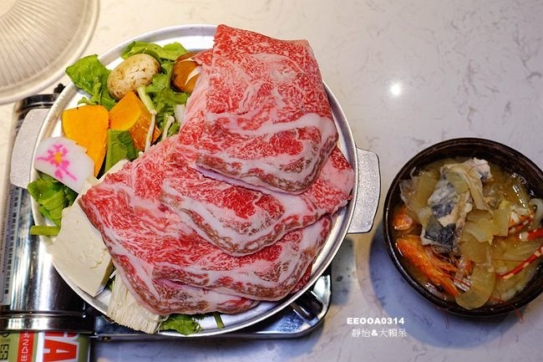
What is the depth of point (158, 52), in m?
0.49
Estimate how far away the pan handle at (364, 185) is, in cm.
45.8
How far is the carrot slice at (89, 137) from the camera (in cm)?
47.9
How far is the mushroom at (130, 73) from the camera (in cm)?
48.8
